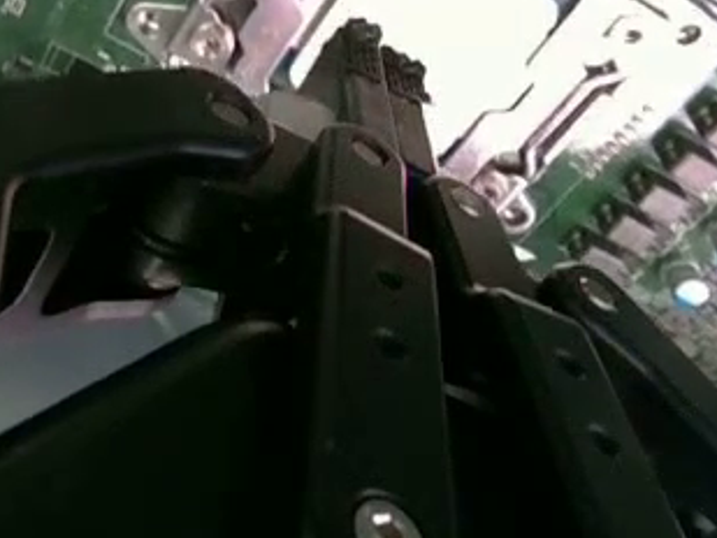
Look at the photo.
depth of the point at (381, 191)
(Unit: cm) 11.2 centimetres
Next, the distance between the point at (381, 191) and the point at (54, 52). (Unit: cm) 10.6 centimetres
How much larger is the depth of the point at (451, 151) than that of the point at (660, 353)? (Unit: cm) 7.9 centimetres
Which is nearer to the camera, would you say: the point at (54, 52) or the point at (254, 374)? The point at (254, 374)
